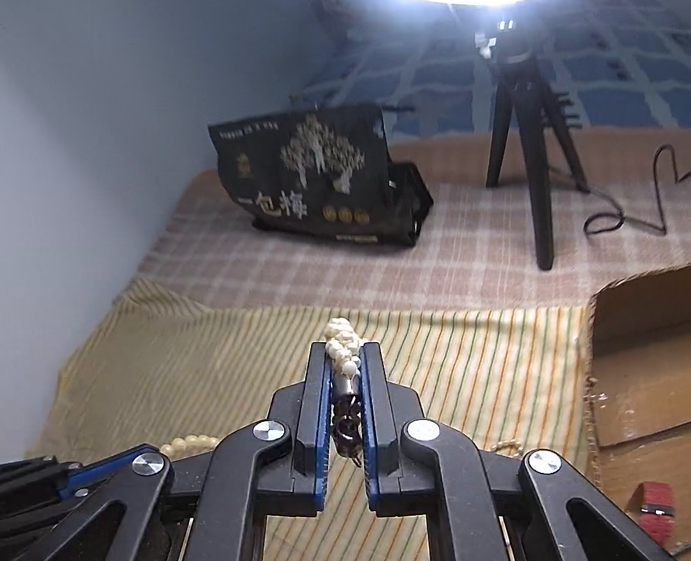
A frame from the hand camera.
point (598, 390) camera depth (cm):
21.9
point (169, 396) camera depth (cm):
36.1
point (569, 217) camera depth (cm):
33.2
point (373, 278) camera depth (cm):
37.4
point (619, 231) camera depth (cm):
29.7
